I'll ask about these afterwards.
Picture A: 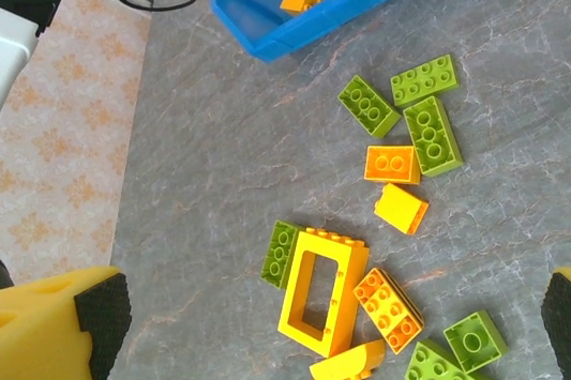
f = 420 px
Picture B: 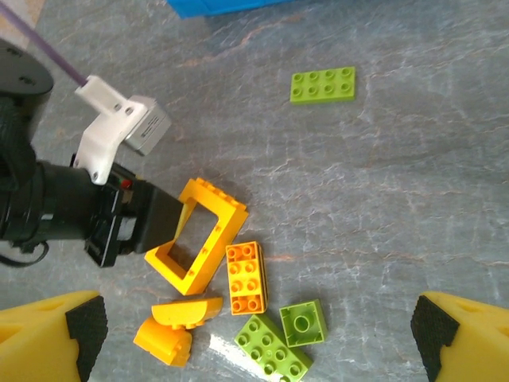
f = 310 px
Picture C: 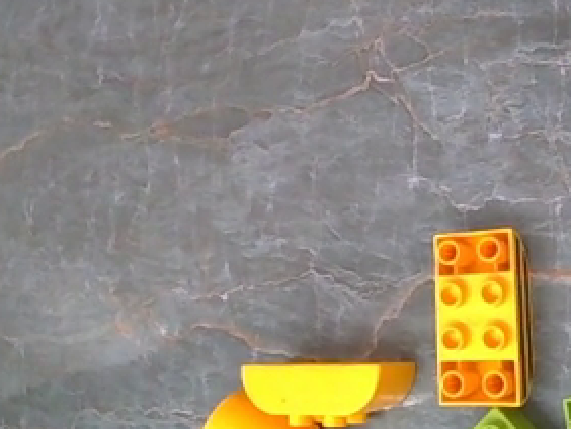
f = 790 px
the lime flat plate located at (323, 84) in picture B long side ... 0.06 m.
